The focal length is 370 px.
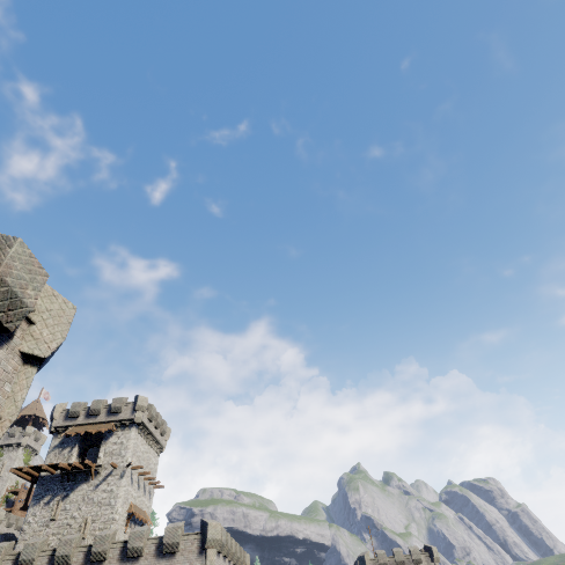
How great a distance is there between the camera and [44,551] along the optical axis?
32.6 metres

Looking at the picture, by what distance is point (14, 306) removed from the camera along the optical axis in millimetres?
8613

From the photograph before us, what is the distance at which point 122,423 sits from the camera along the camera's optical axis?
45295 mm

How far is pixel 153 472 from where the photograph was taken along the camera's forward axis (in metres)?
49.6

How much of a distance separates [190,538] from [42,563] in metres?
12.4

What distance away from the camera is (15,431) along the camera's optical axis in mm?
76876

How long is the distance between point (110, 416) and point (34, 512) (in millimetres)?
11080

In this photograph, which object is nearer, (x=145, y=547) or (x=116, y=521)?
(x=145, y=547)

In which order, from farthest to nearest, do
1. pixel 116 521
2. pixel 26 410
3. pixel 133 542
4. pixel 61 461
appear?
pixel 26 410
pixel 61 461
pixel 116 521
pixel 133 542

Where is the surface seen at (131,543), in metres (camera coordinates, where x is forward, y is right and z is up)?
(32.07, -12.69, -21.92)

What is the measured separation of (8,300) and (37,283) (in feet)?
3.21

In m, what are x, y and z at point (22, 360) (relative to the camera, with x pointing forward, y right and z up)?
(9.35, -6.44, -1.92)

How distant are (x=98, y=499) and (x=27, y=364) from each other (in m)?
39.5

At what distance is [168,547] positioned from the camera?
3181cm

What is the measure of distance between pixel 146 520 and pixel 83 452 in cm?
1088

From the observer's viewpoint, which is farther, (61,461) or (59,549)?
(61,461)

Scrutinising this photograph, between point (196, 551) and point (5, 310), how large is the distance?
32015 millimetres

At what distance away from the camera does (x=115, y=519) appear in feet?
128

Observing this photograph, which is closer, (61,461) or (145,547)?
(145,547)

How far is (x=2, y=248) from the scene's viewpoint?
8.62 metres

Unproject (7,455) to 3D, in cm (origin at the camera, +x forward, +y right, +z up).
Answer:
(7474, -5403, -3390)

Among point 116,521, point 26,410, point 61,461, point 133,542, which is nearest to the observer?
point 133,542

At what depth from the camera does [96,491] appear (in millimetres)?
40847
